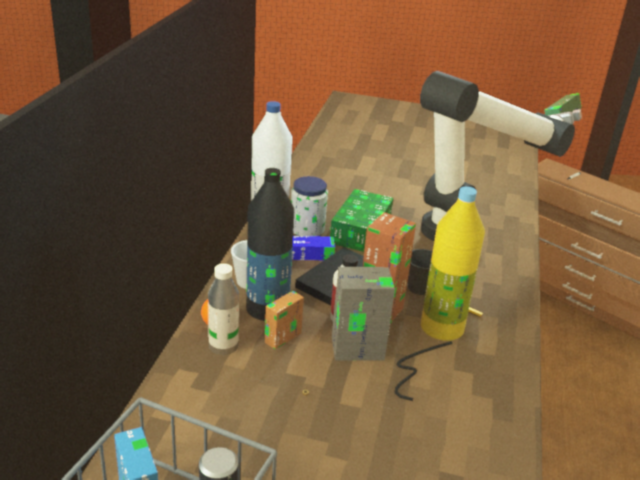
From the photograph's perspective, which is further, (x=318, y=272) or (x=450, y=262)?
(x=318, y=272)

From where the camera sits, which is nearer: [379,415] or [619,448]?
[379,415]

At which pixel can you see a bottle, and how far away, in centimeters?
(223, 312), 135.8 centimeters

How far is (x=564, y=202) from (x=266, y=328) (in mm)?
1998

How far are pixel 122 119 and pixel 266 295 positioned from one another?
56.9 cm

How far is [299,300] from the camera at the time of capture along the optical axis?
1.426 m

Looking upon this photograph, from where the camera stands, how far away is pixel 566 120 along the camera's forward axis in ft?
6.483

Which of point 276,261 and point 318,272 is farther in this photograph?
point 318,272

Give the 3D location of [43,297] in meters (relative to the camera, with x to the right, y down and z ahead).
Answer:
(-0.553, 0.115, 1.515)

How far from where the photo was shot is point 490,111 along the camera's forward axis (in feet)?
5.419

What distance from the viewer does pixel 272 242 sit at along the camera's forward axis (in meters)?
1.407

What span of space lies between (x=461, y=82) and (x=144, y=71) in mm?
743

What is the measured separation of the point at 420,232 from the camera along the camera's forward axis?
6.024 feet

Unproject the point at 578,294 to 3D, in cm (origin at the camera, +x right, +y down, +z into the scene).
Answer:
(105.2, 22.2, 308.0)

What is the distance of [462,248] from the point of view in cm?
137.6

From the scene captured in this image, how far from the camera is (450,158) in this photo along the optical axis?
5.494 feet

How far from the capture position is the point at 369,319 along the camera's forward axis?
1370mm

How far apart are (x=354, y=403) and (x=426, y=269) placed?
368 mm
